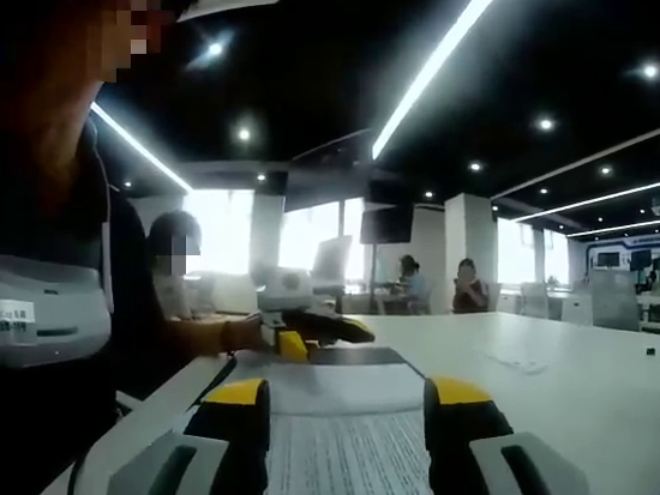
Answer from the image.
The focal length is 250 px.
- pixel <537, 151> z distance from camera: 255cm
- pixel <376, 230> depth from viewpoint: 238cm
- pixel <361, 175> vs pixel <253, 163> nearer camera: Pixel <361, 175>
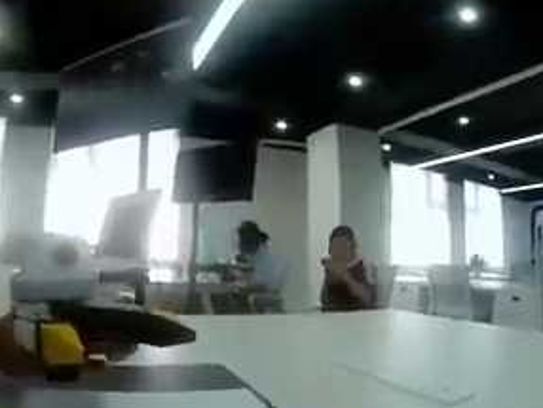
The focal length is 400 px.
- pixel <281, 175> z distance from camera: 543cm
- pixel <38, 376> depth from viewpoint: 37cm
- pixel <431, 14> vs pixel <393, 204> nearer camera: Pixel <431, 14>
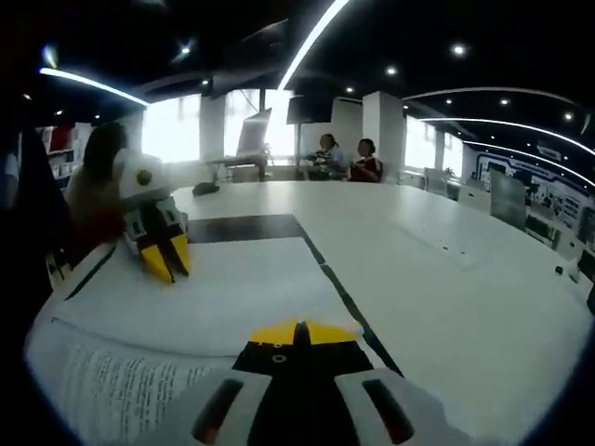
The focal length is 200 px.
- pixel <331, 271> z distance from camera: 20cm
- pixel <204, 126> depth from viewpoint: 362cm
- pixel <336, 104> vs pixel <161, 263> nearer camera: Pixel <161, 263>
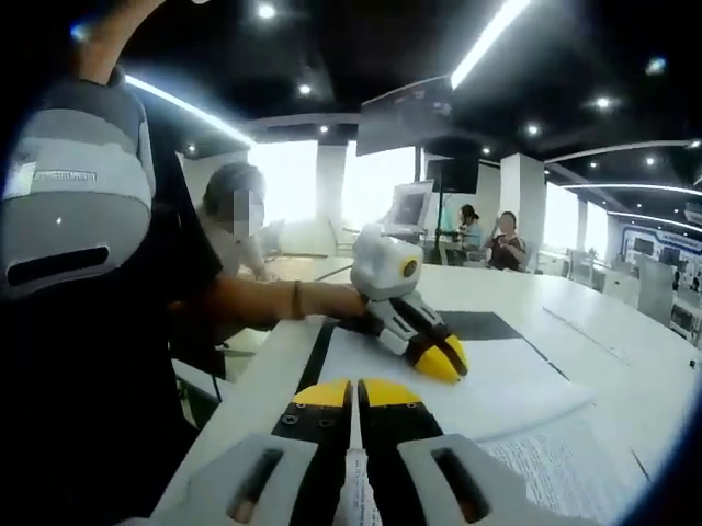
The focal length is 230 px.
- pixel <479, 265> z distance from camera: 236cm
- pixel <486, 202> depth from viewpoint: 419cm
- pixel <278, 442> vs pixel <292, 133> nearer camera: Pixel <278, 442>
